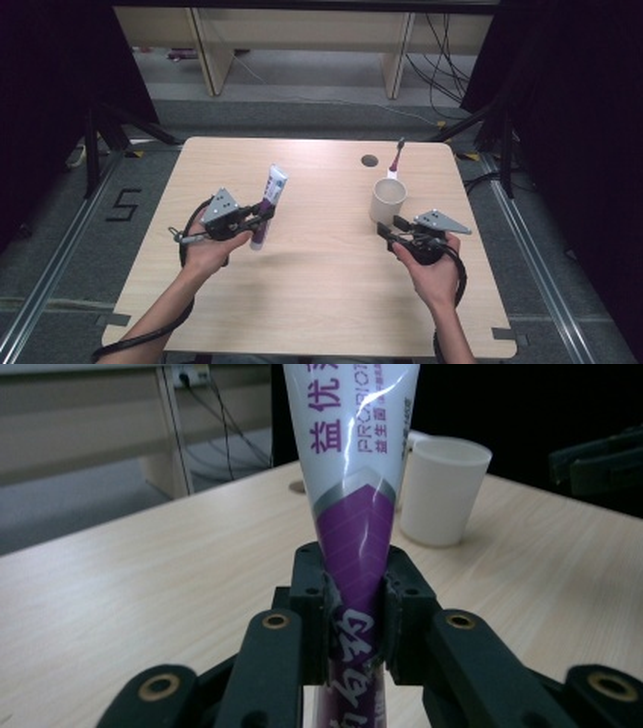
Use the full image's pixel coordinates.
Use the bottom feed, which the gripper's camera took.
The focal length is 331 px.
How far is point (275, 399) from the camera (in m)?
1.353
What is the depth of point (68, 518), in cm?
158.4
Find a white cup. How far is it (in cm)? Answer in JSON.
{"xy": [441, 489], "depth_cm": 31.6}
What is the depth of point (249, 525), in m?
0.384
